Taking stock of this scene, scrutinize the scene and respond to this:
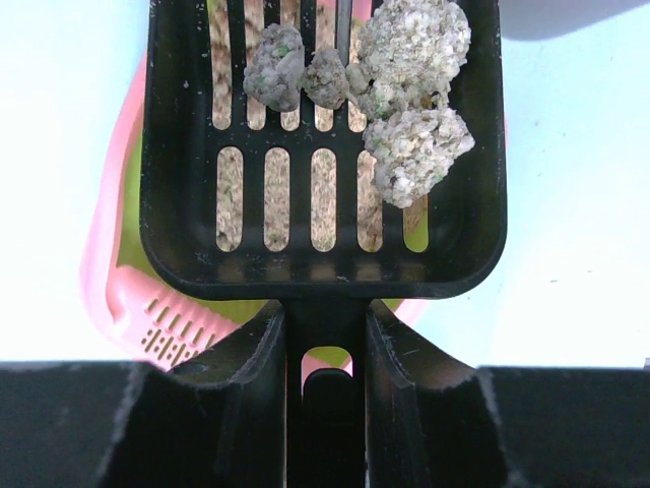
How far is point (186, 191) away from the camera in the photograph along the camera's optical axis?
0.12 metres

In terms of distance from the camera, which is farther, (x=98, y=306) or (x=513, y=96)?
(x=513, y=96)

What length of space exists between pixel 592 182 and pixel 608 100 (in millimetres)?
77

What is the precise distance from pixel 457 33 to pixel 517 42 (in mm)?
313

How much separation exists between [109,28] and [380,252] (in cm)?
40.1

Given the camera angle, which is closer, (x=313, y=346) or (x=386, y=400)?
(x=386, y=400)

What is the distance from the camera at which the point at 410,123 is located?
0.12 meters

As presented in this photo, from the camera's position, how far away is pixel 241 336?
3.72 inches

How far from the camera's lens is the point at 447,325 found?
1.419ft

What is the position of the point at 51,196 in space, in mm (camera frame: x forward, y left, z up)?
(420, 298, 54)

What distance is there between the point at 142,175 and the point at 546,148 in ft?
1.27

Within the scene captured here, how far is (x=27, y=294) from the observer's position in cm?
44.9

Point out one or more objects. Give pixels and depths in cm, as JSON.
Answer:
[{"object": "black slotted scoop", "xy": [182, 223], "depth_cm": 12.2}]

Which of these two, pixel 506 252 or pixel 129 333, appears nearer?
pixel 129 333

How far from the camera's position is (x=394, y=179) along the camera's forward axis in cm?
11.7

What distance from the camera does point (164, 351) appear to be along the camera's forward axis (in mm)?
354

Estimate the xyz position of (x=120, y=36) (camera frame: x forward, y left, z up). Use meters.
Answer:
(0.379, 0.202, 0.203)

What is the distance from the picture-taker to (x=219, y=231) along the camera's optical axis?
0.13 metres
